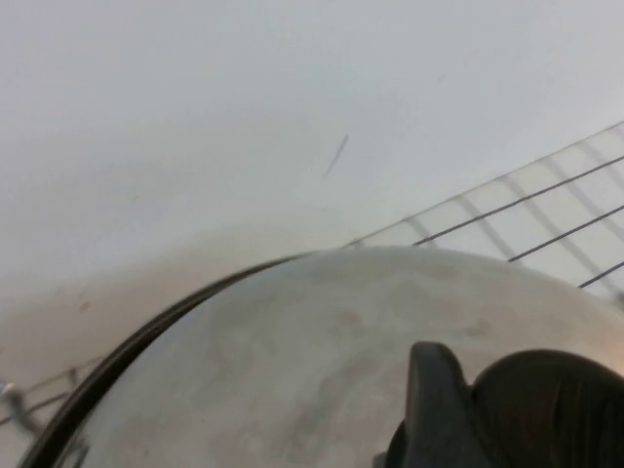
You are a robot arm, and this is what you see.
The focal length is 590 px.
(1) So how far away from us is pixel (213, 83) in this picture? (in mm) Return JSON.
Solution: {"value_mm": 258}
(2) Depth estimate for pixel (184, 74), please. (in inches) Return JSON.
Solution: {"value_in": 9.7}
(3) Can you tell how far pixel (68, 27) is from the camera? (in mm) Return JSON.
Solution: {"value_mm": 207}
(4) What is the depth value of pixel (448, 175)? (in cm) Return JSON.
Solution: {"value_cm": 43.0}
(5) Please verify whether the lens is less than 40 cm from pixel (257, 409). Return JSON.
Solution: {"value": true}
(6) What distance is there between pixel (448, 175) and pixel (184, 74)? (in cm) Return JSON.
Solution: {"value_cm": 24.0}
